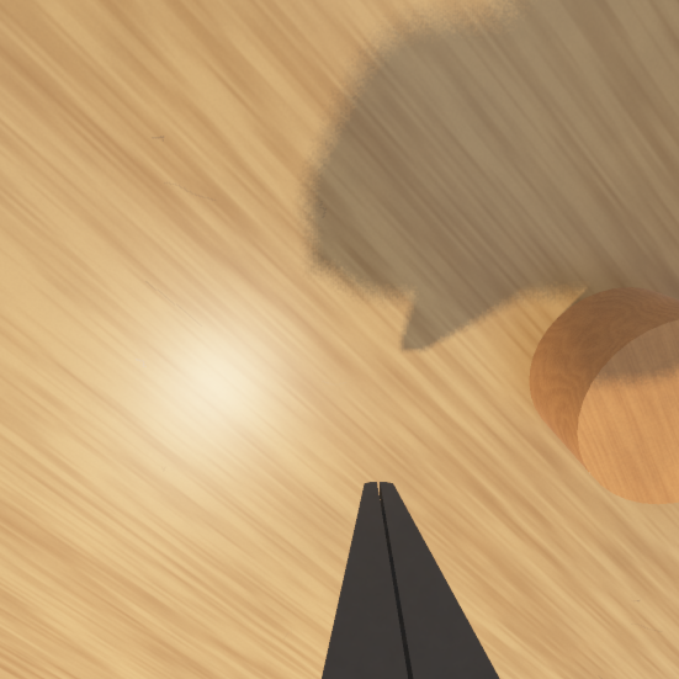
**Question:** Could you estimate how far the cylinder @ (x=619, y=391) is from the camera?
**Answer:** 13.1 cm

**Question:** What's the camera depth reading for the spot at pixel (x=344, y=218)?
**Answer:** 14.7 cm

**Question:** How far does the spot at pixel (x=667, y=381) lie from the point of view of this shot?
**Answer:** 13.1 cm

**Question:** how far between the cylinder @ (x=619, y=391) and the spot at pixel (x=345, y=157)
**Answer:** 9.8 cm

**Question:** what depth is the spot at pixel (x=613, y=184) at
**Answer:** 14.7 cm

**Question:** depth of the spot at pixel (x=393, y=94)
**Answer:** 13.7 cm

